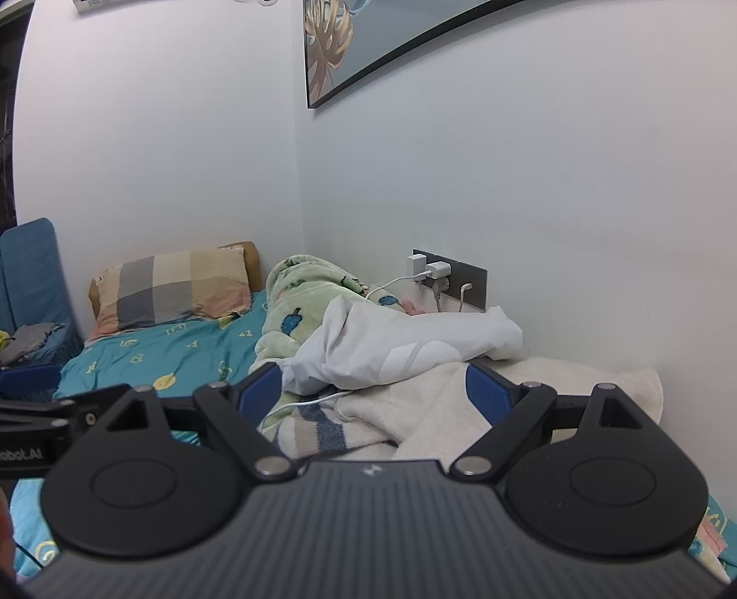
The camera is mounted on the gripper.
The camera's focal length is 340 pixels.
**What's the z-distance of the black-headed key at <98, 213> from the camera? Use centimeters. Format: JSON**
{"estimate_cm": null}

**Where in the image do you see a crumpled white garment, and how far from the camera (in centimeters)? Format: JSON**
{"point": [400, 350], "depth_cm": 41.1}

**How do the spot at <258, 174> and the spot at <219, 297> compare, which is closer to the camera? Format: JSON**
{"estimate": "spot at <219, 297>"}

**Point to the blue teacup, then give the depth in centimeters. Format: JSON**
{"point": null, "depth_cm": null}

